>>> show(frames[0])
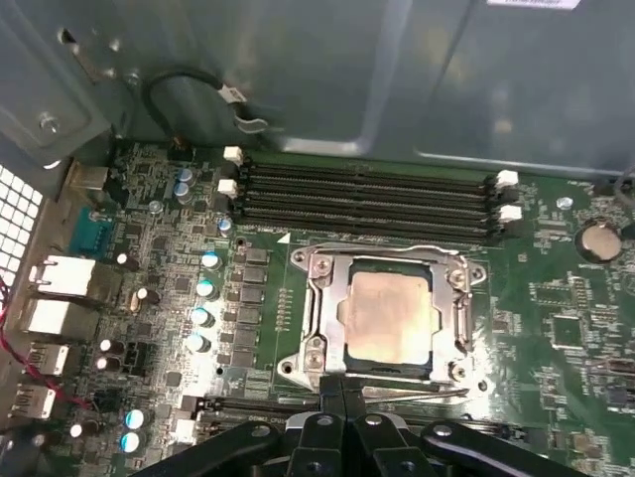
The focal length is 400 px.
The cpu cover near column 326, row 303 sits 19.4 cm from the camera.
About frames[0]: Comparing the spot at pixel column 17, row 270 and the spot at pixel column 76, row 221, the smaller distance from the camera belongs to the spot at pixel column 17, row 270.
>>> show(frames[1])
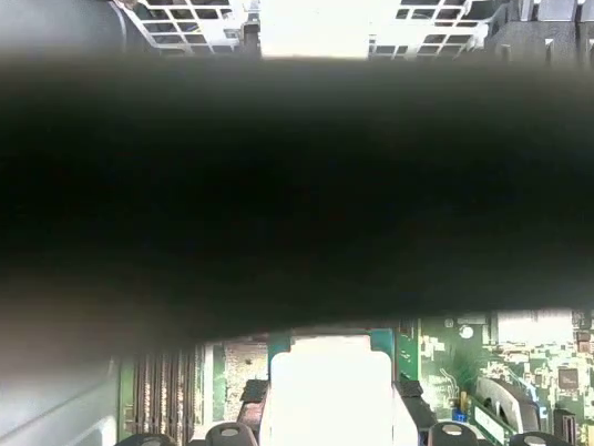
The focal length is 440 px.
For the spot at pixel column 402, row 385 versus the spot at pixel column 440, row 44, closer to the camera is the spot at pixel column 402, row 385.
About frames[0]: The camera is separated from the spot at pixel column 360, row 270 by 20.1 cm.
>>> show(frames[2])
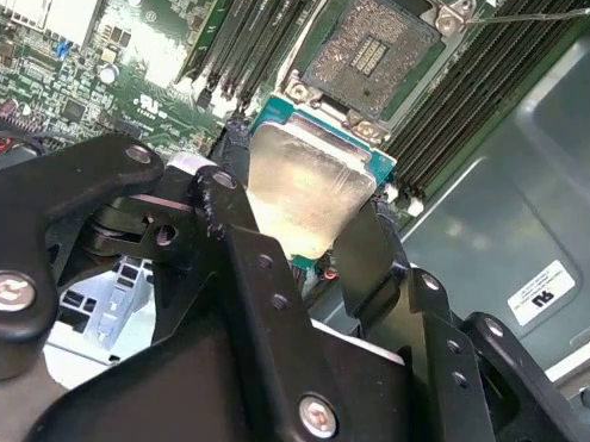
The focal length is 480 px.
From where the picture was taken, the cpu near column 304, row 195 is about 14.7 cm away.
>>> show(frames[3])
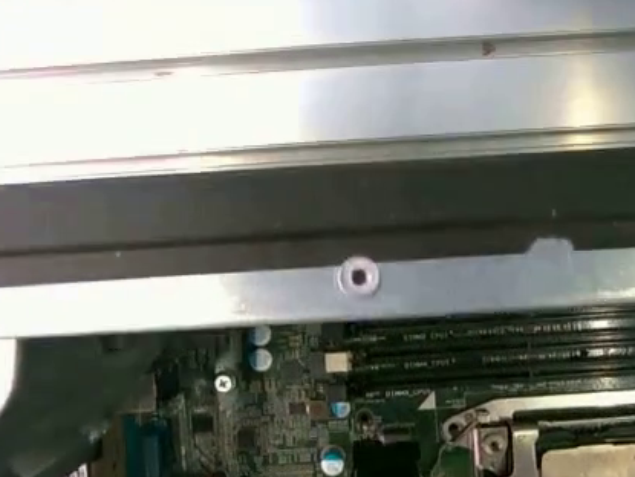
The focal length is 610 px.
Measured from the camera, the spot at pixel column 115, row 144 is 25.0 cm away.
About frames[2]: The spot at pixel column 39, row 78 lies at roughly 25.9 cm from the camera.
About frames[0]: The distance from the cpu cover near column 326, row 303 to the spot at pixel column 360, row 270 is 2.5 cm.
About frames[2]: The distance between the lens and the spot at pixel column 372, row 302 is 12.8 cm.
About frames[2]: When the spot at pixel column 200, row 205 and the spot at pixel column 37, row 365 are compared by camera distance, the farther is the spot at pixel column 200, row 205.
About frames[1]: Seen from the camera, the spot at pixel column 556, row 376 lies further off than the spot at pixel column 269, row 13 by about 5.9 cm.
